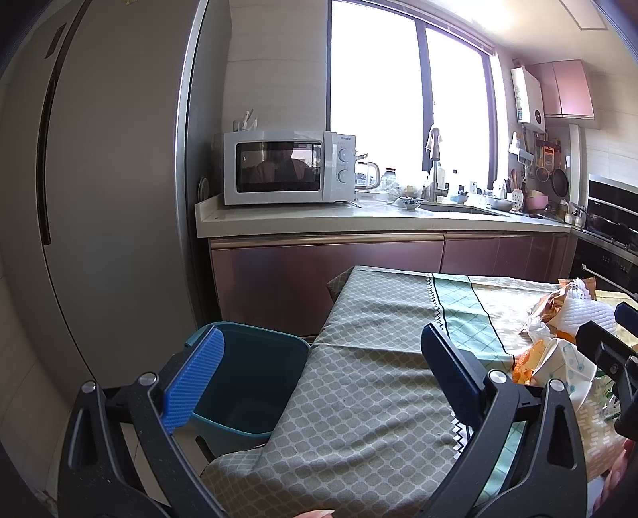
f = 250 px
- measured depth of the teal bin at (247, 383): 427 millimeters
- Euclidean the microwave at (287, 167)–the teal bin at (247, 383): 657 millimeters
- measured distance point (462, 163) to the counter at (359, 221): 1368 millimeters
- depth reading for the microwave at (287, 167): 790 millimeters
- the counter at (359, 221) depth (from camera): 689 millimeters
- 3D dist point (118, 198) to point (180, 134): 216 millimeters
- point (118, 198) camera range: 433 millimeters
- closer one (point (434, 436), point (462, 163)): point (434, 436)
